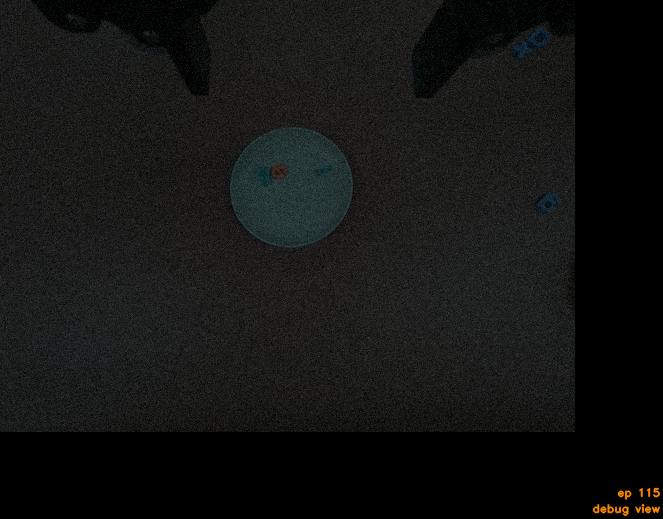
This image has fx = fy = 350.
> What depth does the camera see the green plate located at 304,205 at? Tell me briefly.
Close to 57.7 cm.
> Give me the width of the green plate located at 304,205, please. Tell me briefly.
Just about 20.0 cm.
